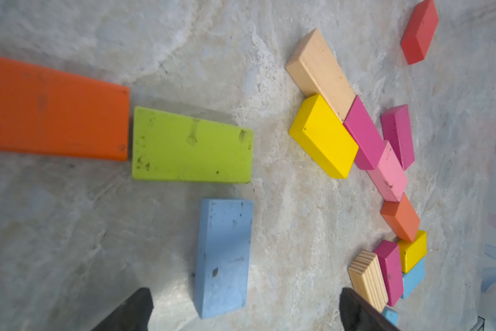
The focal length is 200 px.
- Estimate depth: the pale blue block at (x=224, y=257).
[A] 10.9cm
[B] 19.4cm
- A
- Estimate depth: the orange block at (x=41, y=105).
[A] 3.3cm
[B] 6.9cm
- B
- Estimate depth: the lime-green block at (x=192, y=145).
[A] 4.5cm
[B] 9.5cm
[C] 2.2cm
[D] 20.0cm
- B
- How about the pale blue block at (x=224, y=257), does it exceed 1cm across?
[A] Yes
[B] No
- A
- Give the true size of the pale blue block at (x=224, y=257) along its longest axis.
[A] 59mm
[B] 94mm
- A
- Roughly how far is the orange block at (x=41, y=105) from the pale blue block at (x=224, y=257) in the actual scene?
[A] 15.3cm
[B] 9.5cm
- B
